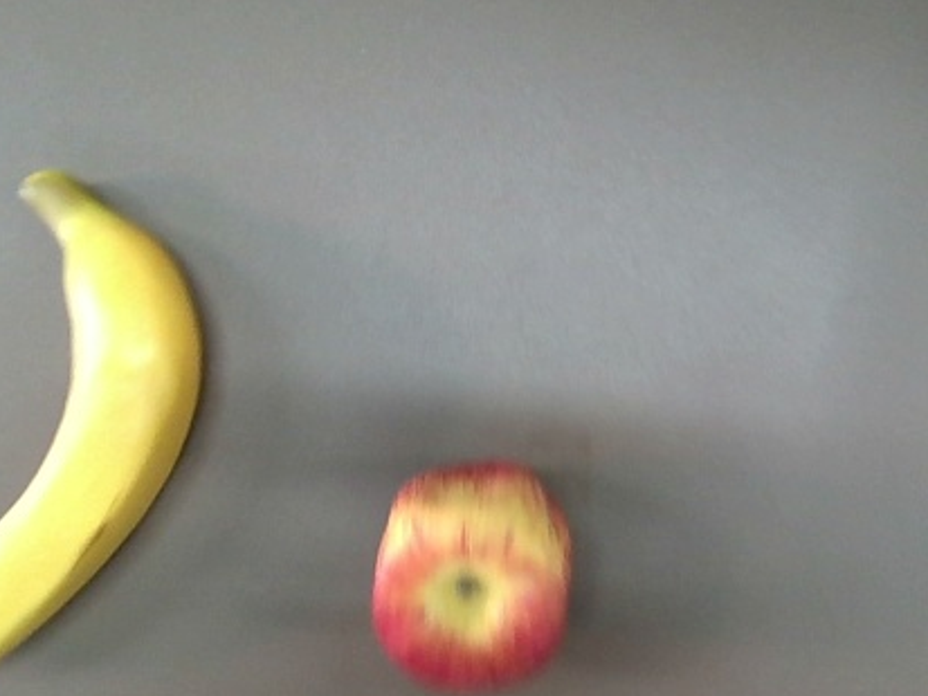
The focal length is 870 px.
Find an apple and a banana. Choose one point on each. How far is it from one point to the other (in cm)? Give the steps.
Apple: pixel (475, 553), depth ~ 28.7 cm
Banana: pixel (135, 378), depth ~ 29.7 cm
Difference in the image plane ~ 13.1 cm
Depth difference = 29.7 - 28.7 = 1.0 cm
Distance = sqrt(difference in the image plane**2 + depth difference**2) = sqrt(13.1**2 + 1.0**2) = 13.1 cm
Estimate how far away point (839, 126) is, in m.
0.304
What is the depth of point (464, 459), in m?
0.322
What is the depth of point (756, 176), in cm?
30.7
